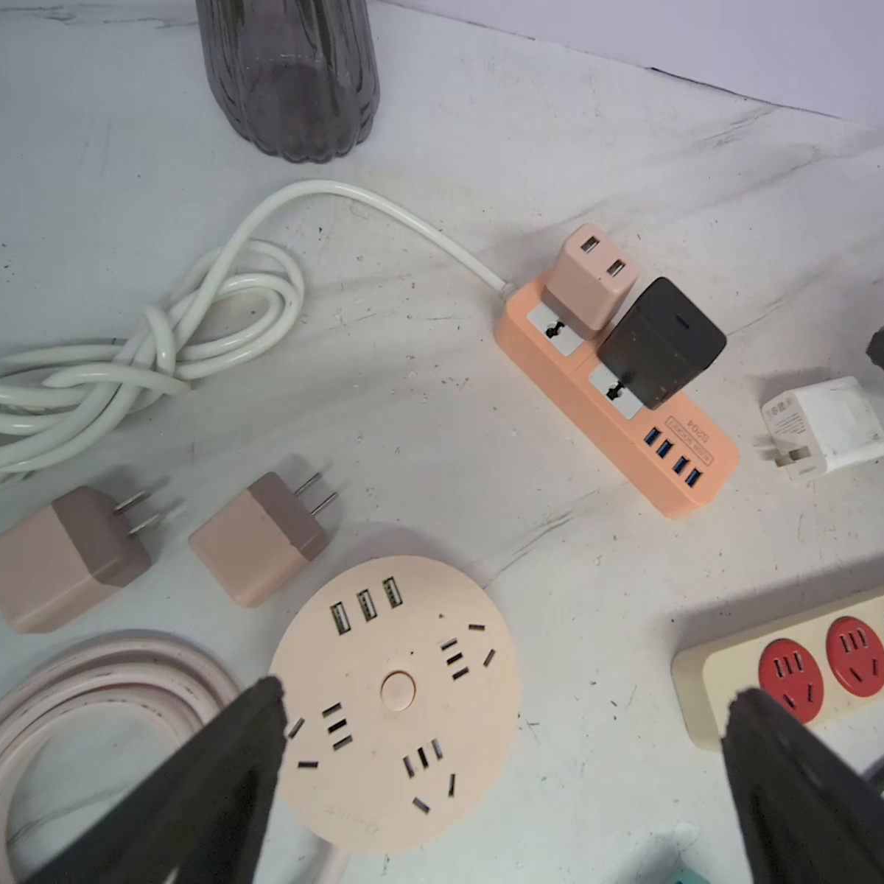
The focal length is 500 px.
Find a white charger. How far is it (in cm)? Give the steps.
Pixel: (821, 418)
Opposite edges: (811, 385), (837, 468)
Size in pixels = √((837 - 811)² + (468 - 385)²) = 87 px
True size ≈ 5.1 cm
Depth = focal length × true size / size in pixels = 500 × 5.1 / 87 = 29.3 cm
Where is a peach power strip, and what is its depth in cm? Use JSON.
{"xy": [668, 446], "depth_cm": 28.4}
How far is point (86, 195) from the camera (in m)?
0.290
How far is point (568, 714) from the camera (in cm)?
25.0
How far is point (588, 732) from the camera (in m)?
0.250
